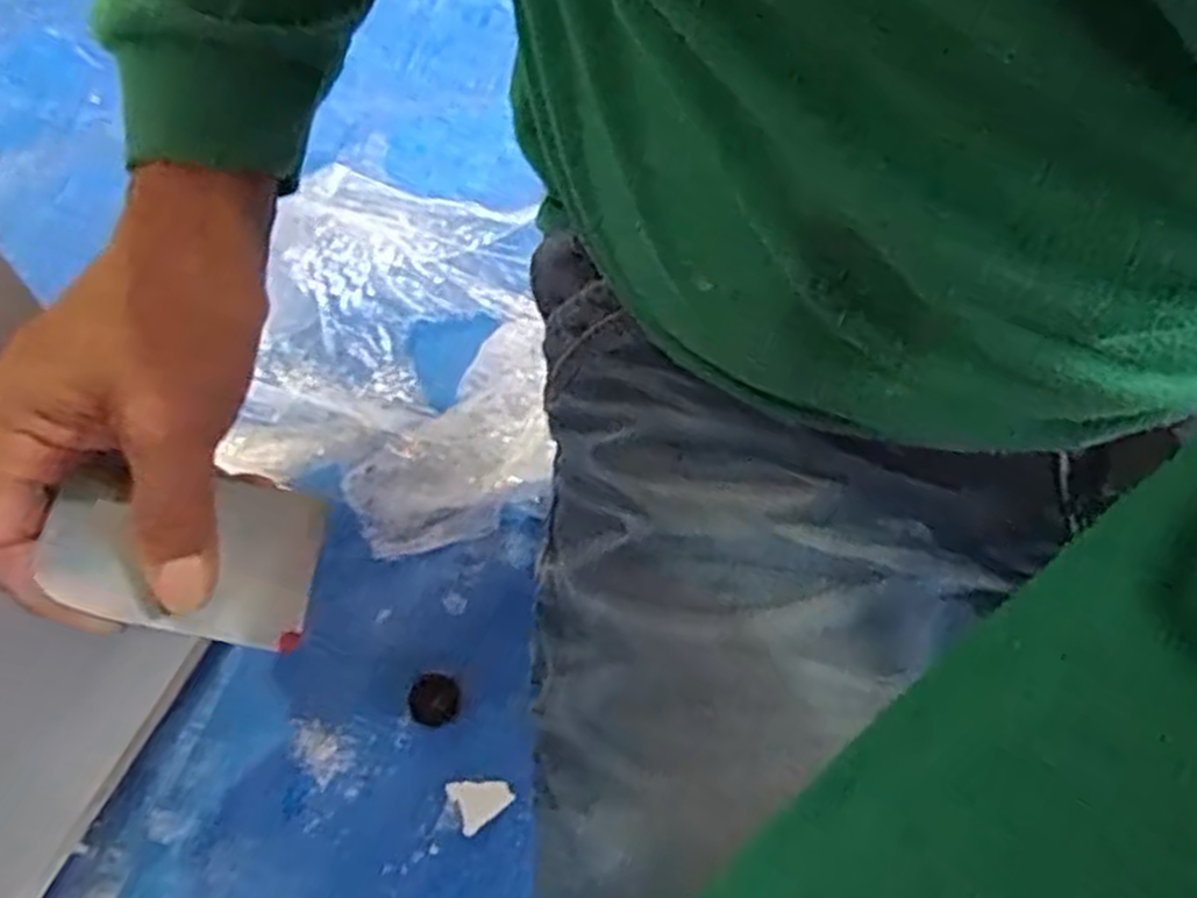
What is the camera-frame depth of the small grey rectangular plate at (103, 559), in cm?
32.8
